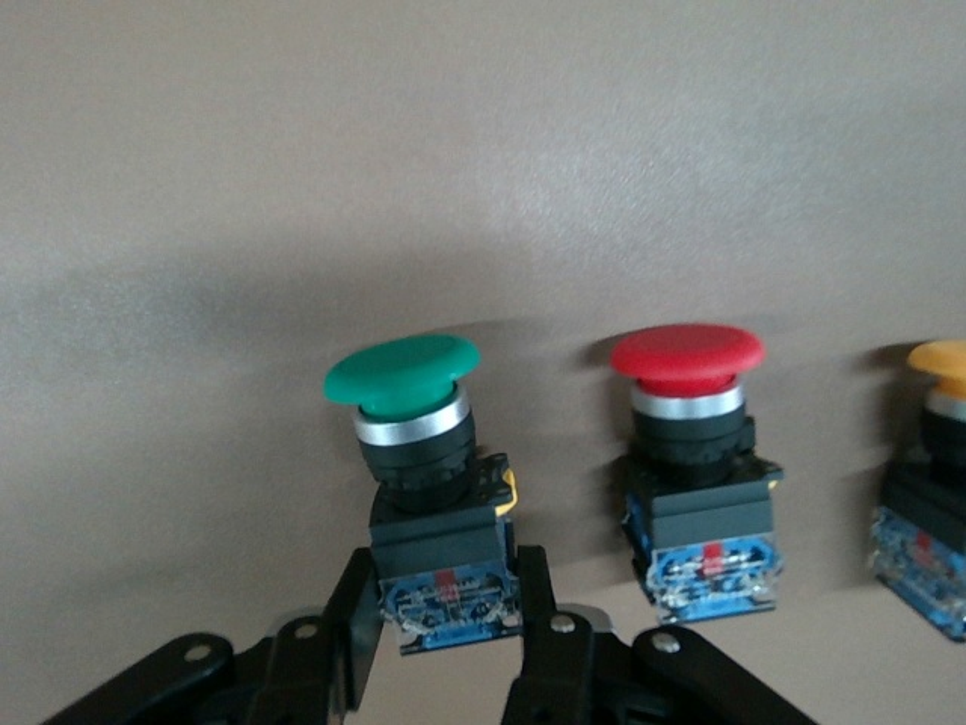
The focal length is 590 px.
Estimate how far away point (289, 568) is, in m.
0.182
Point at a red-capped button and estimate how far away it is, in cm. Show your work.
Pixel: (687, 355)
Edge pixels: (610, 360), (762, 360)
Size in pixels = 762 - 610 = 152 px
Real size ≈ 3.8 cm
Depth = focal length × real size / size in pixels = 590 × 3.8 / 152 = 14.8 cm
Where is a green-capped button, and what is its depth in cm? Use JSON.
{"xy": [405, 378], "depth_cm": 14.2}
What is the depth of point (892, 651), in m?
0.193
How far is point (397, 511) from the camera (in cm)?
15.2
